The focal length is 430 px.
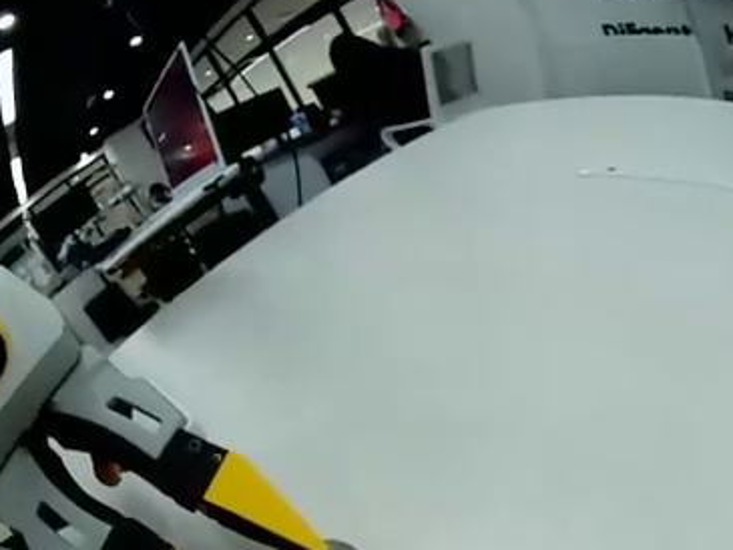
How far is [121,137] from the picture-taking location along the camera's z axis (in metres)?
4.364

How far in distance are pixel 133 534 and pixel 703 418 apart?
8.74 inches

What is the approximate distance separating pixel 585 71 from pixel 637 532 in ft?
5.968

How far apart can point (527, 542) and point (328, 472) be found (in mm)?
99

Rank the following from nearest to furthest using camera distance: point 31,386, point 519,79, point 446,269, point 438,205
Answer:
point 31,386 → point 446,269 → point 438,205 → point 519,79

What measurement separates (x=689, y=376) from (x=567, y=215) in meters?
0.202

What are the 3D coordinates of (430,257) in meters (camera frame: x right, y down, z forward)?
(0.052, -0.015, 0.345)

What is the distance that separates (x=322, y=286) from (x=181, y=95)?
49.2cm

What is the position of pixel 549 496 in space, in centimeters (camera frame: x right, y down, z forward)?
(7.0, 7.7, 13.1)

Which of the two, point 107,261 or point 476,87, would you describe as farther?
point 476,87

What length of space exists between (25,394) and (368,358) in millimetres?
188

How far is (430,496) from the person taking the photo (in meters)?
0.151

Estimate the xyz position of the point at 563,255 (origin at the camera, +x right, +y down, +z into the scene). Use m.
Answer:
(0.136, -0.020, 0.276)

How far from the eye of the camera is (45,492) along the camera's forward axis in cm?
10.5

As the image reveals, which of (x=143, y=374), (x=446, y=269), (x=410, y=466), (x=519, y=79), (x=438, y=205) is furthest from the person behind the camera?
(x=519, y=79)

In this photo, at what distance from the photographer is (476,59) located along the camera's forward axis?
182.7 cm

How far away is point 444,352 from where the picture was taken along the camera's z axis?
9.09 inches

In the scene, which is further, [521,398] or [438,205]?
[438,205]

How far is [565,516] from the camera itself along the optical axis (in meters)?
0.121

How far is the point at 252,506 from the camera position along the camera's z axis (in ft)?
0.399

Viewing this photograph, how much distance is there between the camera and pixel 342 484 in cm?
17.3

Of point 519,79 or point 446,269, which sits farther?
point 519,79

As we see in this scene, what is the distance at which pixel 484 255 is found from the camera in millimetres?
314
